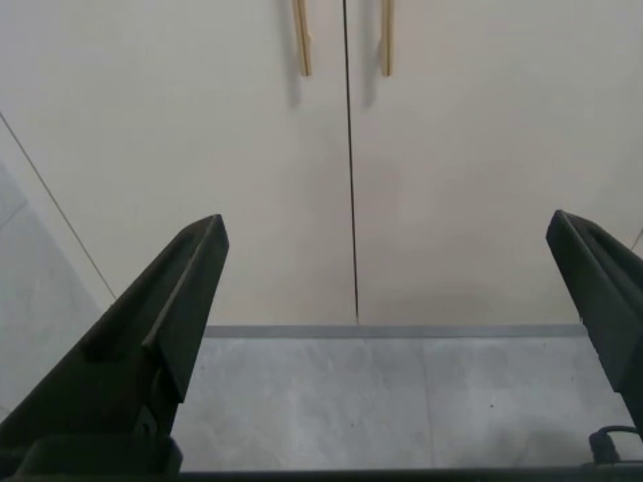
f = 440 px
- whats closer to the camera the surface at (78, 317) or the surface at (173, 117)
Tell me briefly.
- The surface at (173, 117) is nearer.
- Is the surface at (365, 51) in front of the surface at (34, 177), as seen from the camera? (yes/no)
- Yes
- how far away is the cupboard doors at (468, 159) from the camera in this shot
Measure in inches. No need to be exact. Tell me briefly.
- Close to 20 inches.
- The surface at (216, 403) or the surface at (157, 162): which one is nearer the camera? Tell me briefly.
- I'd say the surface at (157, 162).
